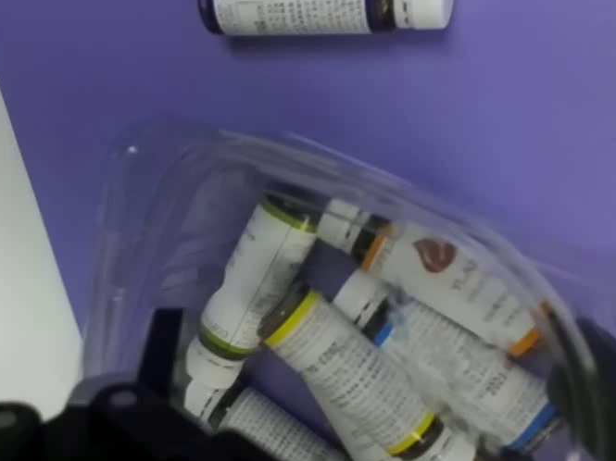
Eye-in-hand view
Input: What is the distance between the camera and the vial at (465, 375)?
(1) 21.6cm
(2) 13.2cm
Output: (1) 21.6cm
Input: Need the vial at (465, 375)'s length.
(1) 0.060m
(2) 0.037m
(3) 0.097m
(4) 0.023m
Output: (3) 0.097m
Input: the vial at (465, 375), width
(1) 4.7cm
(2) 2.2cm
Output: (2) 2.2cm
